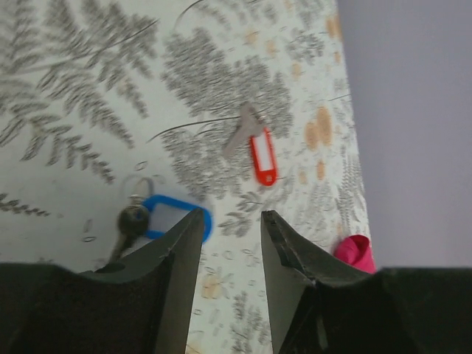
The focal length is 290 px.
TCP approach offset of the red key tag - 0.079m
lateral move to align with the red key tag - Right: 0.022m
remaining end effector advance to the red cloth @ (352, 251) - 0.064m
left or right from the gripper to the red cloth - Right
